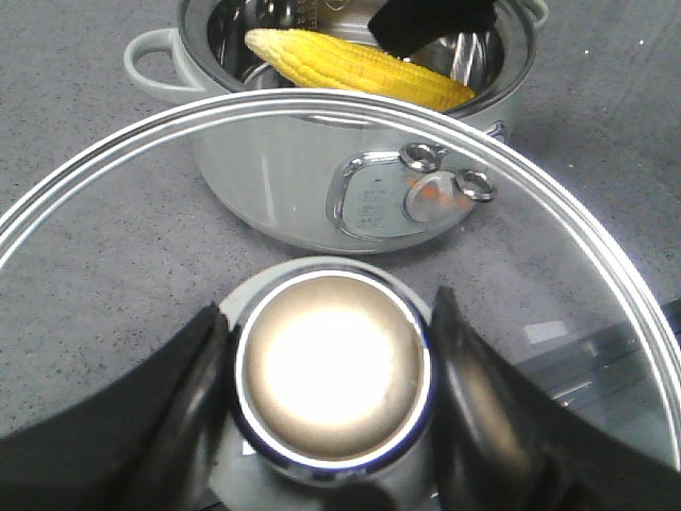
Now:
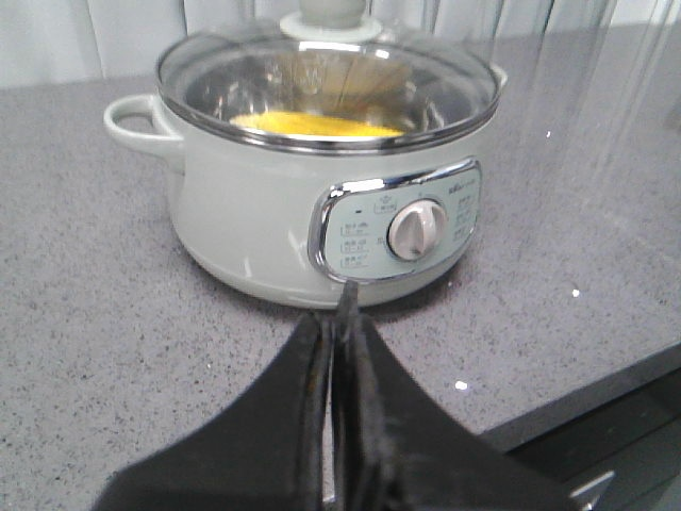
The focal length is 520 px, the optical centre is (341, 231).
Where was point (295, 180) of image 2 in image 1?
[316, 148]
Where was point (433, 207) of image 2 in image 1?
[452, 177]
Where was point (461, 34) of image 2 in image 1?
out of view
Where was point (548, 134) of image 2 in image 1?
[587, 50]
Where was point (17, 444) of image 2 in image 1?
[67, 372]
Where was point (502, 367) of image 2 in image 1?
[502, 318]
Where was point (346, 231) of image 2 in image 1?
[364, 197]
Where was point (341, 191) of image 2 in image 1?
[361, 160]
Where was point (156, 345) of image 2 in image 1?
[184, 281]
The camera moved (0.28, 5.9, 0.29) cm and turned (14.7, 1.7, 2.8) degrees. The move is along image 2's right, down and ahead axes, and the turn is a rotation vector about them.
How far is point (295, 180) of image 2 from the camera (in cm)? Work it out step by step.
Match in image 1: (316, 148)
Lens distortion: small
With the camera's turn undone = (316, 148) rotated by (-14.7, -1.7, -2.8) degrees = (300, 284)
Shift in y = 284 - 180 = 104 px
Pixels from centre = 284 - 231 = 53 px
Depth = (focal length * move down - pixels from centre * move ahead) / shift = (520 * 5.9 - 53 * 0.29) / 104 = (3068 - 15.37) / 104 = 3052.63 / 104 = 29.4 cm
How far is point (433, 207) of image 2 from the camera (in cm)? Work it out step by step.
Match in image 1: (452, 177)
Lens distortion: small
With the camera's turn undone = (452, 177) rotated by (-14.7, -1.7, -2.8) degrees = (437, 306)
Shift in y = 306 - 207 = 99 px
Pixels from centre = 306 - 231 = 75 px
Depth = (focal length * move down - pixels from centre * move ahead) / shift = (520 * 5.9 - 75 * 0.29) / 99 = (3068 - 21.75) / 99 = 3046.25 / 99 = 30.8 cm
